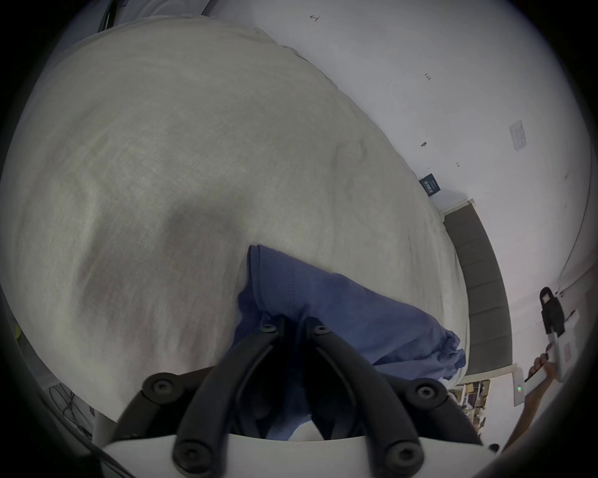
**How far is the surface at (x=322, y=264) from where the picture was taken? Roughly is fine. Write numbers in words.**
Seventeen centimetres

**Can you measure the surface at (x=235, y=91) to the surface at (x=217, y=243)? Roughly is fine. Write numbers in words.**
Twenty-two centimetres

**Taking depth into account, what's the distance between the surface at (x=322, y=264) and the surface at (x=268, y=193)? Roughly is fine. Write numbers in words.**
Eight centimetres

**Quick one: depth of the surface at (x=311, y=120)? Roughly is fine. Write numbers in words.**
Twenty-six centimetres

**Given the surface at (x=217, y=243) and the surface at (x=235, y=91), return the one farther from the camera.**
The surface at (x=235, y=91)

